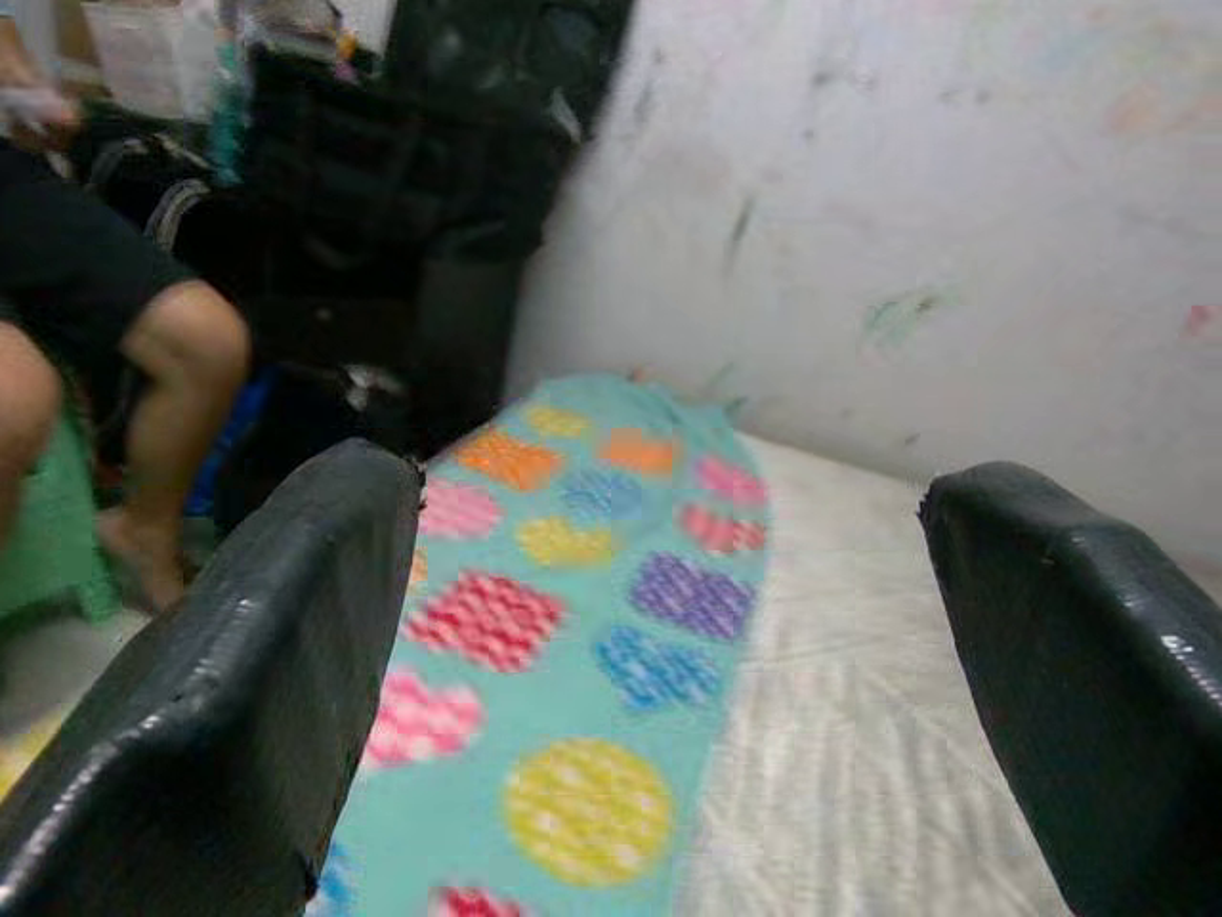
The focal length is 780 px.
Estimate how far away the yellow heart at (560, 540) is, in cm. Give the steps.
True size ≈ 12.5 cm
Endpoints: (518, 540), (617, 540)
Apparent size = 617 - 518 = 99 px
Depth = focal length · true size / apparent size = 780 · 12.5 / 99 = 98.5 cm
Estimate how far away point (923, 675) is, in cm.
85.0
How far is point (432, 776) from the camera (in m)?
0.596
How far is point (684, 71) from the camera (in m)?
1.322
